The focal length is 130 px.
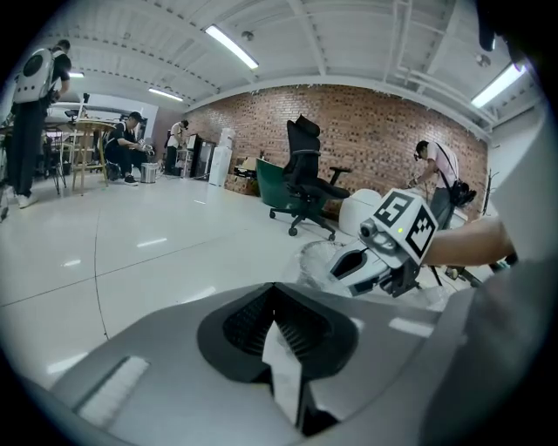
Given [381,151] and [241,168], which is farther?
[241,168]

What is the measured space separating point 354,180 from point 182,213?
7.318 feet

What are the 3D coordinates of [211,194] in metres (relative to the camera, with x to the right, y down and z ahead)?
(-0.888, -0.370, 1.718)

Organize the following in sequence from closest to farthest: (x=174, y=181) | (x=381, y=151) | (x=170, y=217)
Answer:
(x=170, y=217) → (x=381, y=151) → (x=174, y=181)

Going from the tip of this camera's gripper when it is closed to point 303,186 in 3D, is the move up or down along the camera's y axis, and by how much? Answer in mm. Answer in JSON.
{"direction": "up", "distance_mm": 320}

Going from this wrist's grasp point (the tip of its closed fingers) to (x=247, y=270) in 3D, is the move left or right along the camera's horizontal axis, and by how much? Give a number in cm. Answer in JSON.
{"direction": "left", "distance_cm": 12.0}

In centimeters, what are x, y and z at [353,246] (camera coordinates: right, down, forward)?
(13.2, 4.2, 20.2)

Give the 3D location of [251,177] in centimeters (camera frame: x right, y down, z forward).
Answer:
(-42.5, -78.9, 227.9)

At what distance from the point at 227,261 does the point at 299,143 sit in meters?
1.228

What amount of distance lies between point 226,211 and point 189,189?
104.0cm

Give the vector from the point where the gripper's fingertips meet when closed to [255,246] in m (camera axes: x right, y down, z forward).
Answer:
(-0.119, 0.083, 0.599)

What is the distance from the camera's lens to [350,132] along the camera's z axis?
5.651 feet

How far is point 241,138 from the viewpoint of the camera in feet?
8.736

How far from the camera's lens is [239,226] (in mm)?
908

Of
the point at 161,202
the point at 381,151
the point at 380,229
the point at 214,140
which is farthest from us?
the point at 214,140

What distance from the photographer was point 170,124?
145.24 inches

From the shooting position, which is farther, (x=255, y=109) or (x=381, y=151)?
(x=255, y=109)

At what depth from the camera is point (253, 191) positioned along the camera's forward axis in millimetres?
2444

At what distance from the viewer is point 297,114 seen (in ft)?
6.671

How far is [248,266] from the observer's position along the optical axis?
0.528 meters

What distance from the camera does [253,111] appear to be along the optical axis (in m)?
2.426

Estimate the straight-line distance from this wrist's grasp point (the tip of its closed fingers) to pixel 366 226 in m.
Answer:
0.157

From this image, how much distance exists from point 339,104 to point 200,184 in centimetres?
297.4

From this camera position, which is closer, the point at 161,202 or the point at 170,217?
the point at 170,217

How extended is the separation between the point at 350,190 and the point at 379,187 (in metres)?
0.454

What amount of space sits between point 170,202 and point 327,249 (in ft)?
4.347

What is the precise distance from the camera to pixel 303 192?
3.829ft
